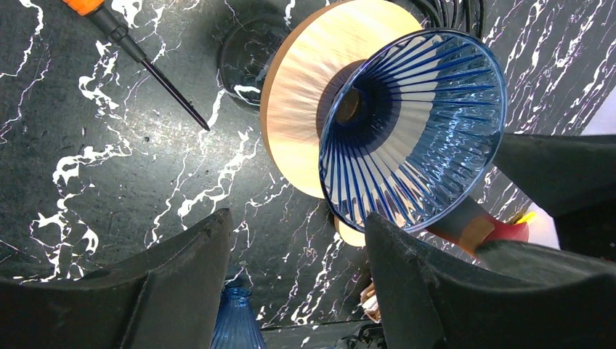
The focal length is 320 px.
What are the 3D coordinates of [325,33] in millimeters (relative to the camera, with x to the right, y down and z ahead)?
(11, -72, 157)

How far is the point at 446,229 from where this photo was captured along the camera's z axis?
486 mm

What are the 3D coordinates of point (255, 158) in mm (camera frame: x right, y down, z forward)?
(-50, -21, 334)

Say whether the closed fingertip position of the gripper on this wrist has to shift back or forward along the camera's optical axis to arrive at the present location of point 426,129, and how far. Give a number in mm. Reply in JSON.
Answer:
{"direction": "forward", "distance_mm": 31}

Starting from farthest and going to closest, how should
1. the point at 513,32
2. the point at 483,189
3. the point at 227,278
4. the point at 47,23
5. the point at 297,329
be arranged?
1. the point at 483,189
2. the point at 297,329
3. the point at 513,32
4. the point at 227,278
5. the point at 47,23

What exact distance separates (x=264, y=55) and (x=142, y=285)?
0.26 meters

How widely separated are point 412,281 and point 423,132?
11.8 centimetres

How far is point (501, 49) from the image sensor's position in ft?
1.43

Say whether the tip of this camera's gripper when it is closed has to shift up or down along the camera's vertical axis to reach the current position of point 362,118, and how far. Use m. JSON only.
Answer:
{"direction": "up", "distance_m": 0.055}

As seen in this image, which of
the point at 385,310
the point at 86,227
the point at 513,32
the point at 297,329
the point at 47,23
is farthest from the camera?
the point at 297,329

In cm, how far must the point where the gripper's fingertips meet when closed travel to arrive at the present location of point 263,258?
27.6

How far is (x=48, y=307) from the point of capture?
0.04 m

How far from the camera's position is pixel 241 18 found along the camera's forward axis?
267 millimetres

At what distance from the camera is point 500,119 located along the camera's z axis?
0.492 ft

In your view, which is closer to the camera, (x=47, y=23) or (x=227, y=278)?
(x=47, y=23)

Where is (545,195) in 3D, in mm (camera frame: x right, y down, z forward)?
(155, 12, 198)

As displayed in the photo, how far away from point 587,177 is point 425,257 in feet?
0.54

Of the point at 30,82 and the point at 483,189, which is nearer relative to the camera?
the point at 30,82

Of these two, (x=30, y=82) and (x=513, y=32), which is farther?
(x=513, y=32)

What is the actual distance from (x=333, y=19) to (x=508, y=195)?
2.136 feet

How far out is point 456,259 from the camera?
90 millimetres

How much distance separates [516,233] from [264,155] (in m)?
0.36

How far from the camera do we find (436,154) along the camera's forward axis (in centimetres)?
17.7

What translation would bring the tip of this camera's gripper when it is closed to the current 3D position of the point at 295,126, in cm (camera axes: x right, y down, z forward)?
(-0.2, -4.6, 2.3)

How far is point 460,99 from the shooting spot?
161 mm

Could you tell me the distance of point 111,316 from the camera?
5.6cm

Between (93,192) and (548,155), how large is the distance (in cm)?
34.3
